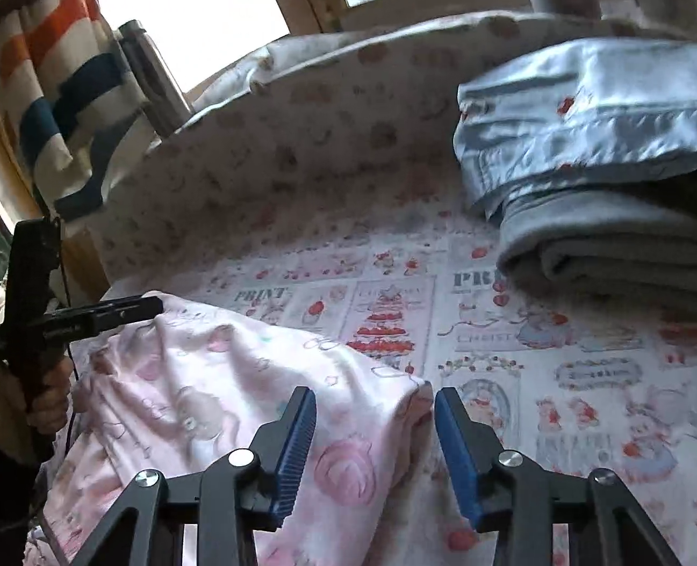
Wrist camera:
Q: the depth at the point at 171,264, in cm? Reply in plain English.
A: The point at 171,264 lies at roughly 39.7 cm from the camera.
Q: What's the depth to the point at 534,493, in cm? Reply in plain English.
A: In camera coordinates, the point at 534,493 has a depth of 5.4 cm.
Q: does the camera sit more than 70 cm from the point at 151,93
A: no
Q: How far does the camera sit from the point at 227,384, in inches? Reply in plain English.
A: Relative to the camera, the point at 227,384 sits at a depth of 6.2 in.
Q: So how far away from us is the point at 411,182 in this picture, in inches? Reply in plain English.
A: Along the camera's viewing axis, the point at 411,182 is 12.1 in out.
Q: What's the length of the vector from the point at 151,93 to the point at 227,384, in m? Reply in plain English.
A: The estimated distance from the point at 227,384 to the point at 151,93 is 0.456 m.
